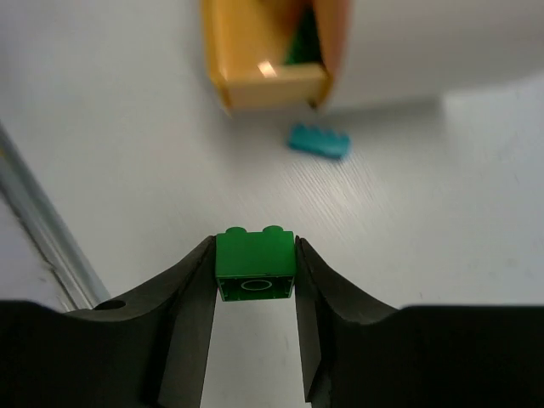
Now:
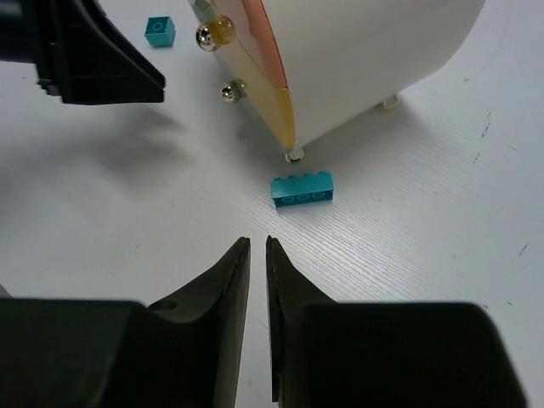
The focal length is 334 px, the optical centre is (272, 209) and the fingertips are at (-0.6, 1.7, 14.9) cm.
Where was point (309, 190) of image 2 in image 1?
[323, 147]
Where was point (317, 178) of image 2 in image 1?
[335, 140]
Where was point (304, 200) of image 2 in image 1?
[315, 152]
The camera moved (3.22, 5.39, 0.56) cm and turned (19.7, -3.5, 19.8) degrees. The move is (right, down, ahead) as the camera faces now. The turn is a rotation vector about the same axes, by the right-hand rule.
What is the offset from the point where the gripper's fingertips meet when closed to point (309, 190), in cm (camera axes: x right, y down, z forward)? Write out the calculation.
In image 1: (323, 147)
Lens distortion: small
With the camera's turn undone = (323, 147) rotated by (-19.7, 3.5, -19.8) degrees = (339, 243)
Shift in y = 243 - 190 = 53 px
Pixels from centre = 243 - 209 = 34 px
Depth = (focal length * move down - pixels from centre * move ahead) / shift = (334 * 5.39 - 34 * 0.56) / 53 = (1800.26 - 19.04) / 53 = 1781.22 / 53 = 33.6 cm
Right of the camera = (x - centre x) * depth / focal length = (309 - 272) * 33.6 / 334 = 3.7 cm
Down from the camera = (y - centre y) * depth / focal length = (190 - 209) * 33.6 / 334 = -1.9 cm
Offset = (right, down, depth) - fingertips = (3.7, -1.9, 33.6) - (-0.6, 1.7, 14.9) = (4.3, -3.6, 18.7) cm
Would closing now pinch that exact spot? no
